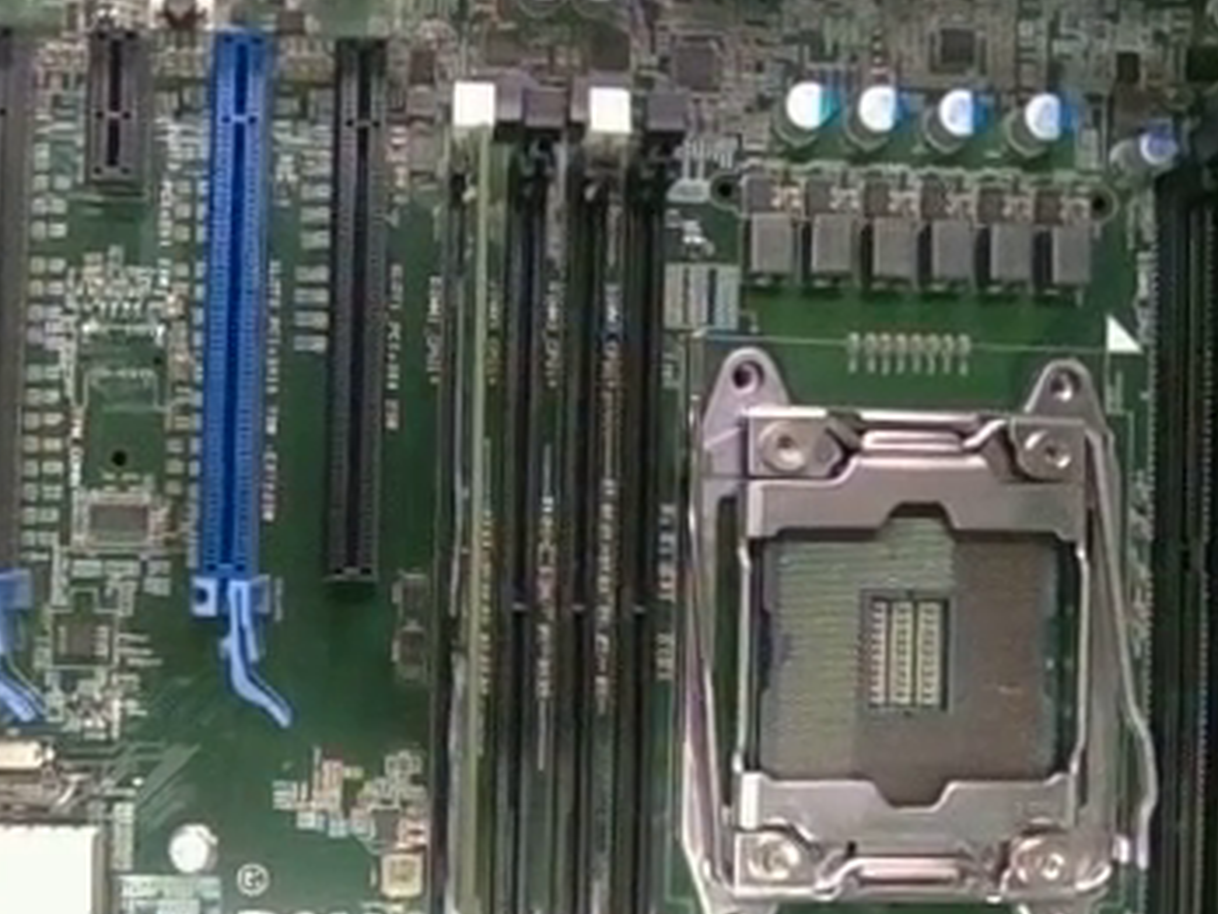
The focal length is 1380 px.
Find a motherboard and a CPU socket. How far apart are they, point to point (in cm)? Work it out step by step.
Motherboard: at (516, 393), depth ~ 23.5 cm
CPU socket: at (911, 712), depth ~ 23.5 cm
Difference across the image ~ 8.7 cm
Depth difference = 23.5 - 23.5 = 0.0 cm
Distance = sqrt(difference across the image**2 + depth difference**2) = sqrt(8.7**2 + 0.0**2) = 8.7 cm
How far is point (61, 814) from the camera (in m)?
0.233
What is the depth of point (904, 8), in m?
0.240
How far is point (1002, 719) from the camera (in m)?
0.236
